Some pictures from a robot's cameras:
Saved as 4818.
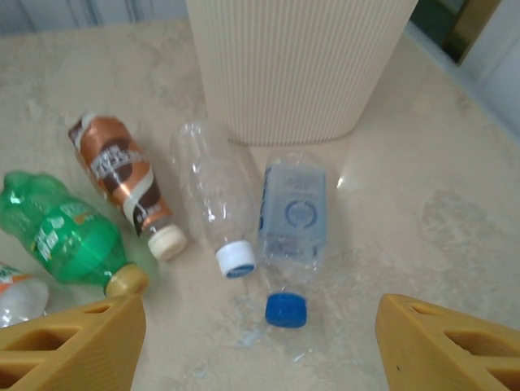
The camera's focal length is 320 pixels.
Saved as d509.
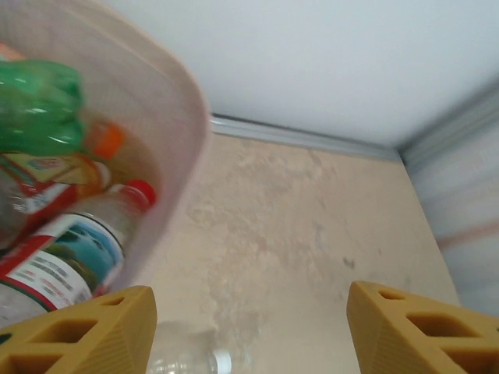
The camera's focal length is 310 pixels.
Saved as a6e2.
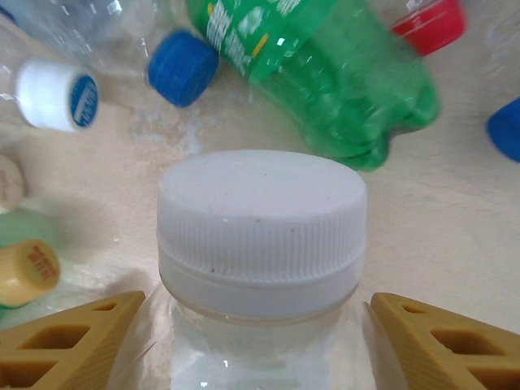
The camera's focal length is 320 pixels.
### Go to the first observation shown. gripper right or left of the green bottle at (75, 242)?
Right

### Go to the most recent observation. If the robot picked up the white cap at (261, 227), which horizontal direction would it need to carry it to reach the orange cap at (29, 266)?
Left

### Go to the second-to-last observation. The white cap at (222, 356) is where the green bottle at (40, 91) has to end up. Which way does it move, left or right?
Right

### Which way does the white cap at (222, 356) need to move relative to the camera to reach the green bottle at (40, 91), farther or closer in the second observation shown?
Closer

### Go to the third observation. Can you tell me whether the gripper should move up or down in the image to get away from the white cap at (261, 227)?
Down

